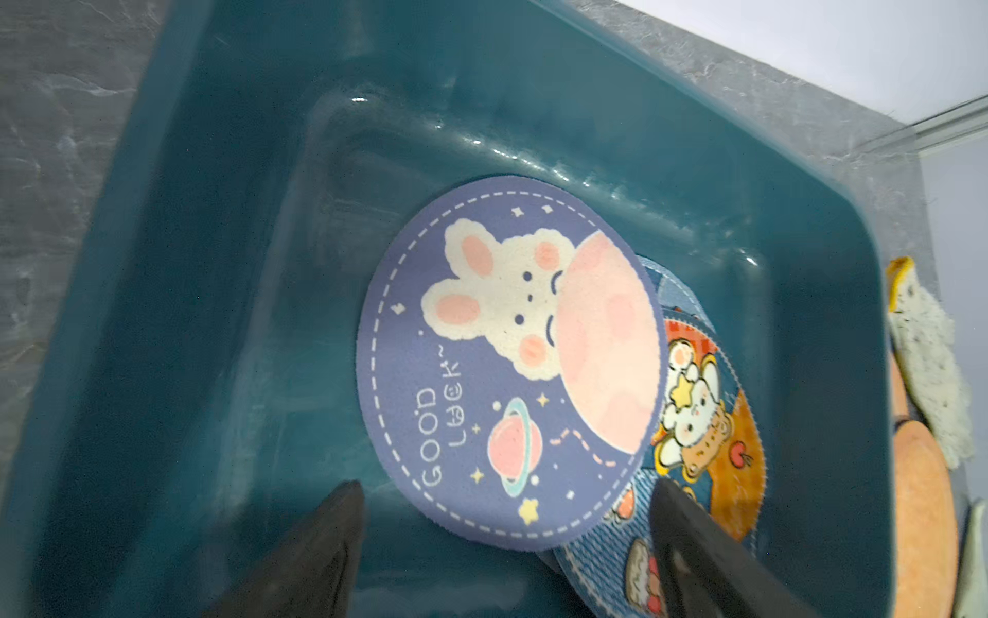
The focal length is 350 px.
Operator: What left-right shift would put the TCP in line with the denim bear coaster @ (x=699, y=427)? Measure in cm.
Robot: Right: 13.1 cm.
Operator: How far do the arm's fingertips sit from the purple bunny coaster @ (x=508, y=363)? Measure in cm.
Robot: Approx. 8.0 cm.
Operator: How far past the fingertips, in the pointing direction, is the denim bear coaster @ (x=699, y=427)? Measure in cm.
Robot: Approx. 10.4 cm.
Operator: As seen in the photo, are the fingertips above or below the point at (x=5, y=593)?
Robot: Above.
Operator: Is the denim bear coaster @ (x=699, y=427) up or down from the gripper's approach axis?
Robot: Down.
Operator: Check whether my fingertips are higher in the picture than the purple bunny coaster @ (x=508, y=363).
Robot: No.
